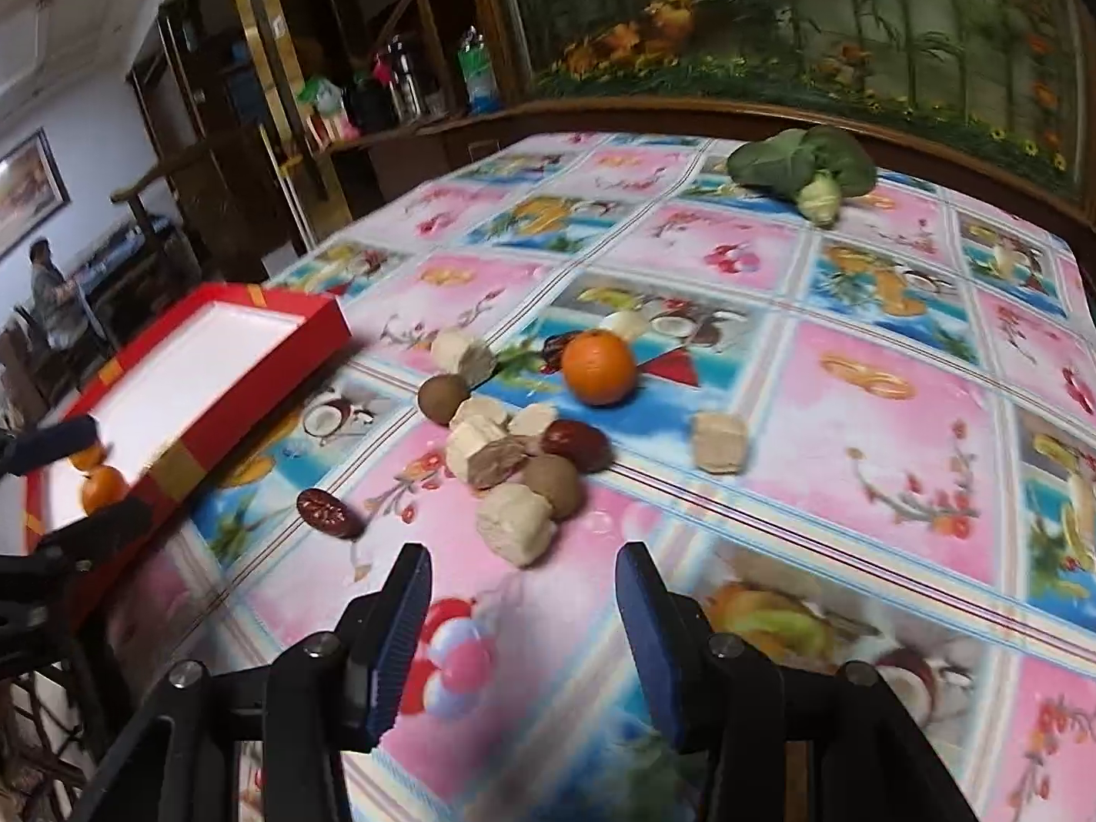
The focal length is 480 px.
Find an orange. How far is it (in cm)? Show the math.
Pixel: (596, 362)
Endpoints: (582, 332), (614, 402)
Span in the image = sqrt((614 - 582)**2 + (402 - 332)**2) = 77 px
Actual span ~ 3.3 cm
Depth = focal length * actual span / span in the image = 480 * 3.3 / 77 = 20.6 cm
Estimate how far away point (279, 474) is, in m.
0.22
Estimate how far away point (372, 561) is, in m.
0.18
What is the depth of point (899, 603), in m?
0.12
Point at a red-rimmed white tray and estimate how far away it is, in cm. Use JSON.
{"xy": [228, 352], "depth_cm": 31.5}
